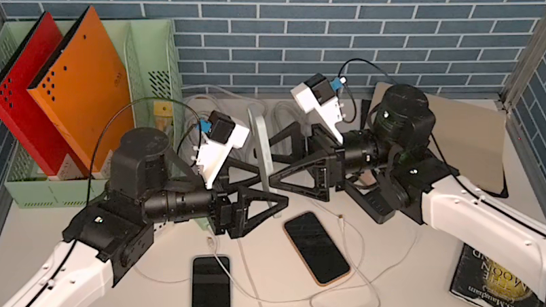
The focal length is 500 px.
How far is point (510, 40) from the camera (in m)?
1.144
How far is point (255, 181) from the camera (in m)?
0.723
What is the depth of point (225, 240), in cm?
98.3
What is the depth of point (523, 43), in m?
1.162
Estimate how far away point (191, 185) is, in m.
0.635
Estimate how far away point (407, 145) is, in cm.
63.0
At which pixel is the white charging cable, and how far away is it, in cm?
(369, 276), 93.8 cm
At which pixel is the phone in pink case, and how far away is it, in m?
(323, 258), 0.952 m
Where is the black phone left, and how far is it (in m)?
(210, 282), 0.916 m
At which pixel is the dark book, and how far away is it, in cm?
(511, 302), 88.0 cm
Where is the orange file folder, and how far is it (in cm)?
(72, 83), 85.9 cm
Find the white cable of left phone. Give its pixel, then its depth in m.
(261, 305), 0.905 m
